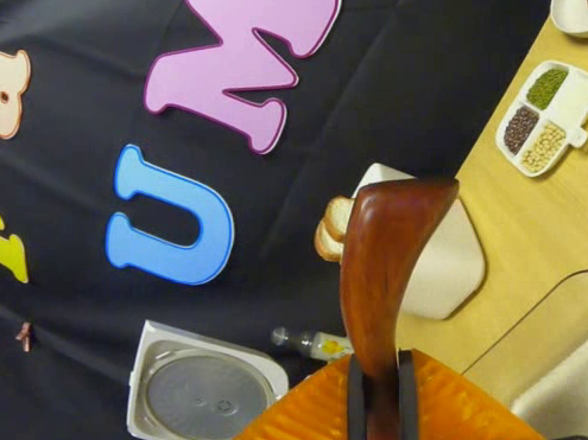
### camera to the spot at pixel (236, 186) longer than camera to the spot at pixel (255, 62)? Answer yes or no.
yes

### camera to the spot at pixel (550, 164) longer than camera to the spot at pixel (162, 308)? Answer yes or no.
no

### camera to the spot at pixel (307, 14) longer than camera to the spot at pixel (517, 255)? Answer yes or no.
yes

